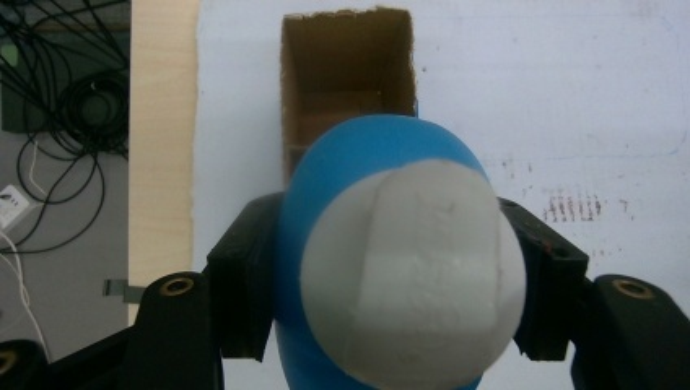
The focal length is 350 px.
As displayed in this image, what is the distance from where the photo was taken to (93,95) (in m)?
1.069

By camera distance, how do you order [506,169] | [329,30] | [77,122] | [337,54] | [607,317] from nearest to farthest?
[607,317] → [329,30] → [337,54] → [506,169] → [77,122]

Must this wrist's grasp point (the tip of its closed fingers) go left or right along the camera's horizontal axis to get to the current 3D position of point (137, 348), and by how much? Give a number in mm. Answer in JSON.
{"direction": "left", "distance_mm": 41}

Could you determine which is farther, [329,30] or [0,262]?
[0,262]

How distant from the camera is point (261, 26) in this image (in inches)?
17.32

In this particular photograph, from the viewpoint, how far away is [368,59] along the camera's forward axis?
0.340 metres

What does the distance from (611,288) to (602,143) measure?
1.495 feet

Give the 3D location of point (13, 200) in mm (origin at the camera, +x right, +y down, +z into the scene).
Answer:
(-1038, 16, 1098)

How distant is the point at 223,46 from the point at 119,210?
0.895 meters

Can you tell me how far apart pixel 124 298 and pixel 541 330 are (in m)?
0.478

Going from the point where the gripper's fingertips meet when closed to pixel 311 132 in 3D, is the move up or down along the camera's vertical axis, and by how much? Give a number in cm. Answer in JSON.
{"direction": "up", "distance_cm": 8.2}

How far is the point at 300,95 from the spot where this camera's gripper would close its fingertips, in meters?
0.311

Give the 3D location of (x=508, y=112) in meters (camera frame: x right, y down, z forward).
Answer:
(0.199, -0.101, 0.430)

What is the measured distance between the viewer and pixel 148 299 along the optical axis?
64 mm

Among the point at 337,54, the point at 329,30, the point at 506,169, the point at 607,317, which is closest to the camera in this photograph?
the point at 607,317

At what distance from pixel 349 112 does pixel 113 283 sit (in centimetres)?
37.0

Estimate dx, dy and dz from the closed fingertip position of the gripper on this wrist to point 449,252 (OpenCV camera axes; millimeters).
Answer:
(8, 2, -55)

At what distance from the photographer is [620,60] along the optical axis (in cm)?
43.7

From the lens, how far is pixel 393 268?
0.058 metres

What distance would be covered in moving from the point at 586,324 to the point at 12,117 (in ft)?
4.963

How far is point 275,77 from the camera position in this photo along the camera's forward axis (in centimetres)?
43.4

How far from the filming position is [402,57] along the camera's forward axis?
0.947 ft

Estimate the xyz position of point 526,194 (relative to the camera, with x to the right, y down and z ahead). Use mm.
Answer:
(218, -2, 423)

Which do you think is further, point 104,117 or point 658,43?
point 104,117

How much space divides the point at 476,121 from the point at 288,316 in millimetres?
405

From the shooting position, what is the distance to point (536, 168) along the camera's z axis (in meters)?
0.426
